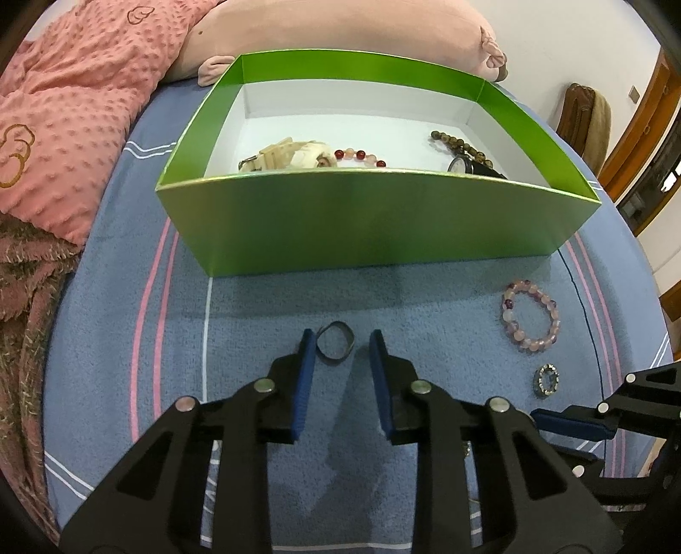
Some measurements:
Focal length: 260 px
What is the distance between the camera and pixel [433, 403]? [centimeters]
roughly 6.8cm
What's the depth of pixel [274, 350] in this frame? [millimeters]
roughly 125mm
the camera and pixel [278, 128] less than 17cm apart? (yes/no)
no
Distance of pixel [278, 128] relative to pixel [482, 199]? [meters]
roughly 0.196m
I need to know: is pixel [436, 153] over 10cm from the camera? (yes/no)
yes
